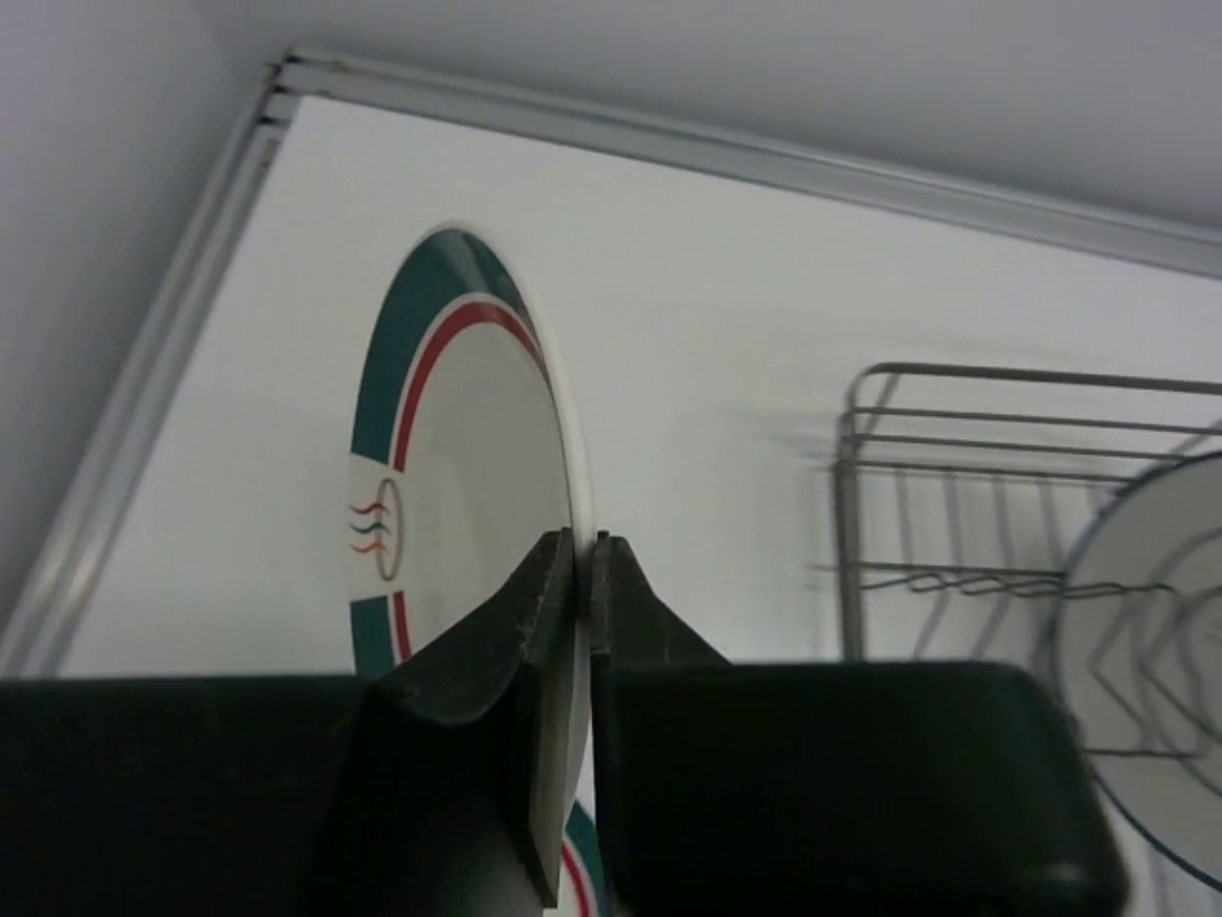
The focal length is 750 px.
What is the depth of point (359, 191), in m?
0.52
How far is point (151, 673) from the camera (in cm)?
40.6
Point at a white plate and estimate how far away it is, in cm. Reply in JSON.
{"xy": [1135, 654], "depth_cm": 40.5}
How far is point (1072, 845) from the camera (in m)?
0.03
